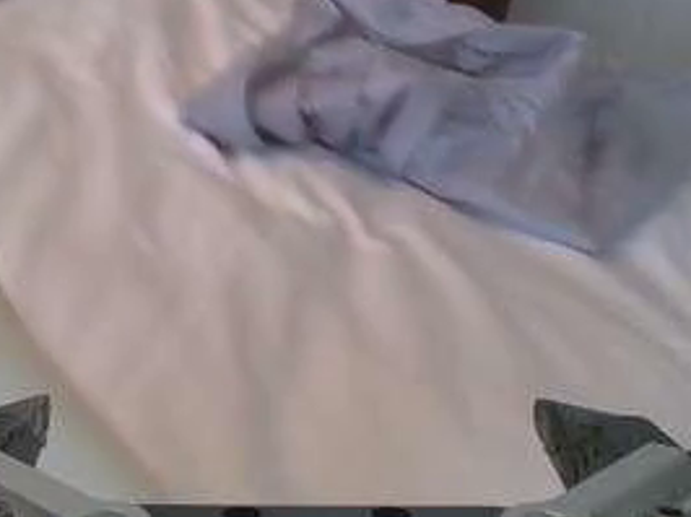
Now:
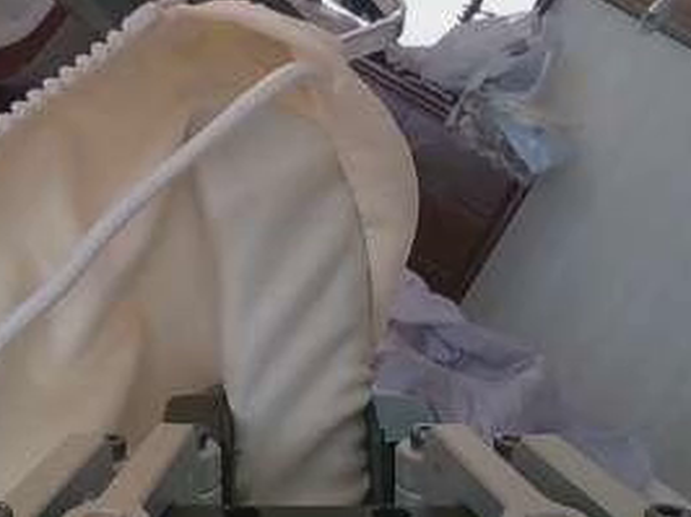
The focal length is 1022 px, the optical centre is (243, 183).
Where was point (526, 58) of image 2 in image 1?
out of view
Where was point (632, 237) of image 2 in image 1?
out of view
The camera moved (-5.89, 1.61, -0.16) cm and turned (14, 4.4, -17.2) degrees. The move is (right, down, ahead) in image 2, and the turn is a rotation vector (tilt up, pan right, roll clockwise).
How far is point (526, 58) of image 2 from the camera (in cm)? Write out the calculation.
Match in image 1: out of view, so can't triangulate
Depth by eye ≈ 281.9 cm
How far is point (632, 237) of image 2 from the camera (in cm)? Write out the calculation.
Match in image 1: out of view, so can't triangulate
Depth by eye ≈ 319.2 cm
